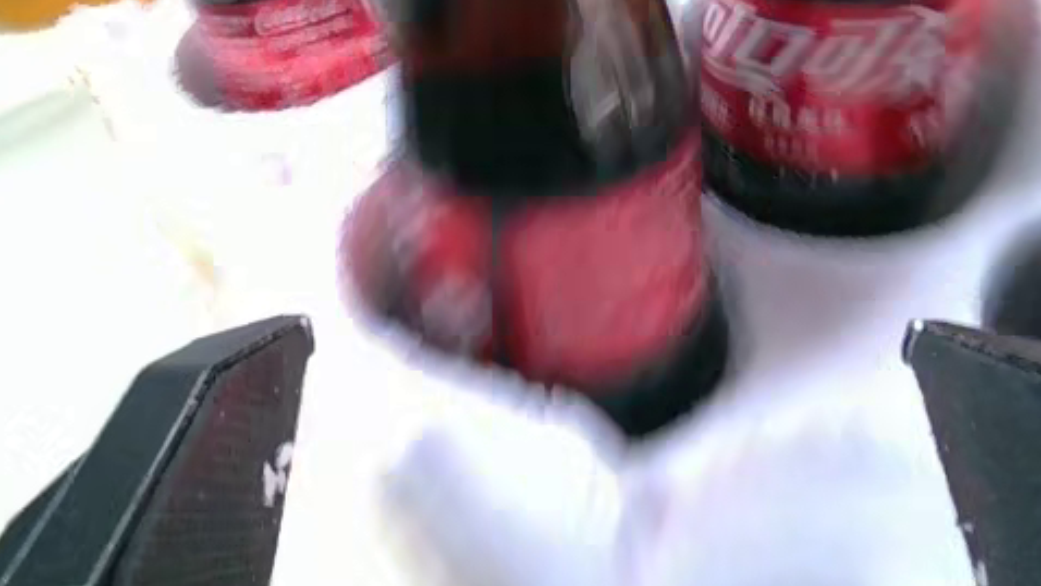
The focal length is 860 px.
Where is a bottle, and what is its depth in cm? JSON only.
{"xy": [528, 234], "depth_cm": 13.0}
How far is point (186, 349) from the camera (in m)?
0.084
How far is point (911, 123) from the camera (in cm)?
16.3
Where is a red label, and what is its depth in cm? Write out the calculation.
Pixel: (819, 88)
Edges: (843, 5), (843, 175)
Size in the image = 175 - 5 = 170 px
Physical size ≈ 3.2 cm
Distance from the camera = focal length × physical size / size in the image = 860 × 3.2 / 170 = 16.2 cm
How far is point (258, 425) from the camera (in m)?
0.084
